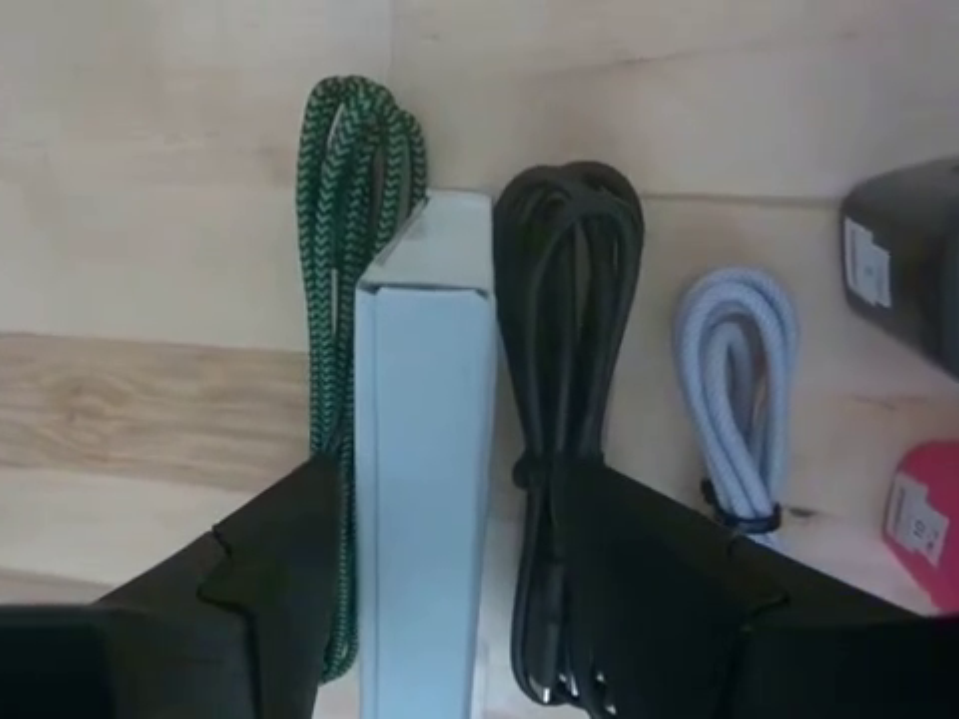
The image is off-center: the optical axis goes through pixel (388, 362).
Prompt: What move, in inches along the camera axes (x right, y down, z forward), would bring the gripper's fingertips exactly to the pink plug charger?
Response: (4.4, 0.4, 1.1)

